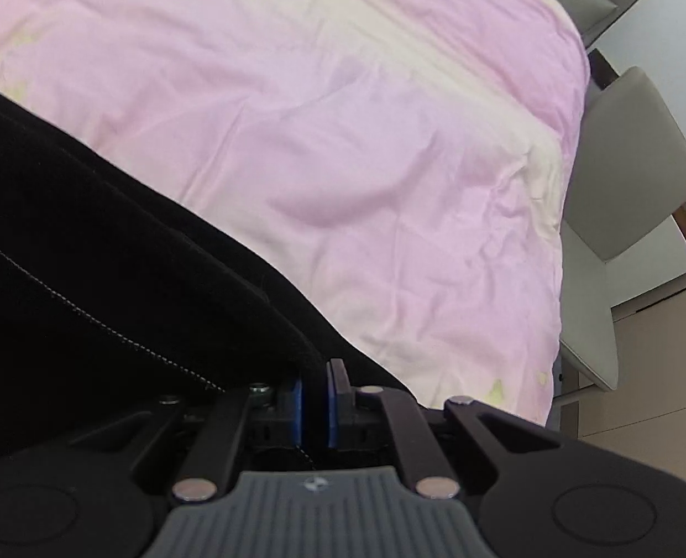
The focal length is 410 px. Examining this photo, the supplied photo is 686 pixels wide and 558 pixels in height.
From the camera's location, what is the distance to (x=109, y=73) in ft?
0.796

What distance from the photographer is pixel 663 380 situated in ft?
3.514

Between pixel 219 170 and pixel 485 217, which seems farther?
pixel 485 217

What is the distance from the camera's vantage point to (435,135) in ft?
1.247

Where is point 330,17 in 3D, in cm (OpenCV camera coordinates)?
(-1.1, -31.2, 42.0)

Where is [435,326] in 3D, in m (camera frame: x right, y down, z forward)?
(0.072, 0.037, 0.313)

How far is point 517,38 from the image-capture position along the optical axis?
0.591 m

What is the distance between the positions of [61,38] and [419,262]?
0.353 metres

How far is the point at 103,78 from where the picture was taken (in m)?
0.239

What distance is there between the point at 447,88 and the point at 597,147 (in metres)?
0.574

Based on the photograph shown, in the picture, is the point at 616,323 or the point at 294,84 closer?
the point at 294,84

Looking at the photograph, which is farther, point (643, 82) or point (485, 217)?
point (643, 82)

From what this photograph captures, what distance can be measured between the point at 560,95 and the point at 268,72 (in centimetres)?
56.2

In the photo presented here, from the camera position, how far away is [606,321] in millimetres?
891

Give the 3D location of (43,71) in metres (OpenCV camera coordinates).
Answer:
(-0.218, -0.153, 0.213)

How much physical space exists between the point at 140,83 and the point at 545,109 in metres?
0.619

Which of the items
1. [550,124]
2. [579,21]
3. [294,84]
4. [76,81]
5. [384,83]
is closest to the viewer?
[76,81]

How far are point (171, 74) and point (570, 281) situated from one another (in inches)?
34.83

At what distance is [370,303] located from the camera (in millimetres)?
295

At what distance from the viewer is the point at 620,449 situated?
1.090m

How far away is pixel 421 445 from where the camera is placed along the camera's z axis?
7.1 cm

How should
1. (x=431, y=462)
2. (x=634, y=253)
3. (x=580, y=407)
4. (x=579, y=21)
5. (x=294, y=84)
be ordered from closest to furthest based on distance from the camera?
(x=431, y=462) → (x=294, y=84) → (x=579, y=21) → (x=634, y=253) → (x=580, y=407)

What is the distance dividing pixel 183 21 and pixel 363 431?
369 mm
